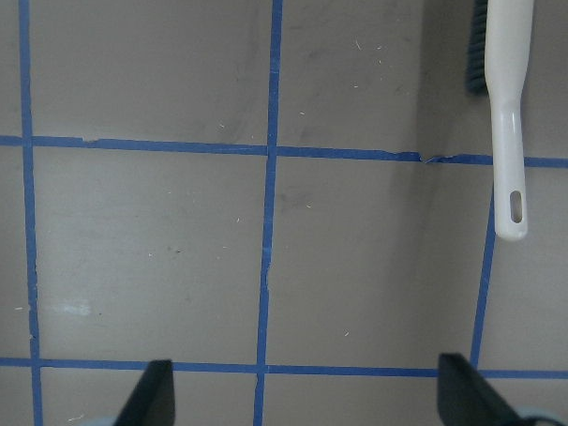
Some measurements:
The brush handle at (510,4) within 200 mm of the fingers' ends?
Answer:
no
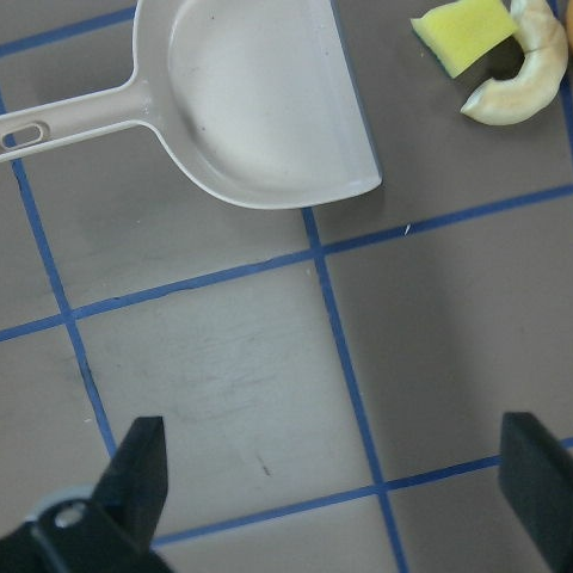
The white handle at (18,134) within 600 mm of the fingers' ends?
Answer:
yes
